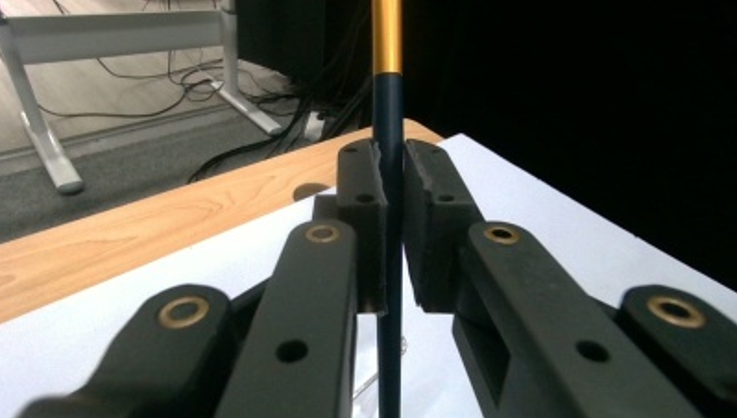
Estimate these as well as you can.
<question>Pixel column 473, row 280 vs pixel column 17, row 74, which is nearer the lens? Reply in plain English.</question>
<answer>I'd say pixel column 473, row 280.</answer>
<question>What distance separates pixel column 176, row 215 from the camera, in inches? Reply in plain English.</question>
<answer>15.0 inches, roughly.</answer>
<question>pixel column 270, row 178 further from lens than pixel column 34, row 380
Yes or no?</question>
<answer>Yes.</answer>
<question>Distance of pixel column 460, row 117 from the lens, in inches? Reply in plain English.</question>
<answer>54.3 inches, roughly.</answer>
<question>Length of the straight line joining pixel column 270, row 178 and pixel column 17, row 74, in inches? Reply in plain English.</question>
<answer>Around 52.4 inches.</answer>
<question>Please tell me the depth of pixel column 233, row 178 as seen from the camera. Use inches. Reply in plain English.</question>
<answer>Estimated at 17.3 inches.</answer>
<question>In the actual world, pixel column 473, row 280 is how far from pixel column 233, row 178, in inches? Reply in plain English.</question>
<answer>It comes to 15.9 inches.</answer>
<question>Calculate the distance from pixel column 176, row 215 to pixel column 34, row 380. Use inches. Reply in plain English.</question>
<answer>Somewhere around 7.0 inches.</answer>
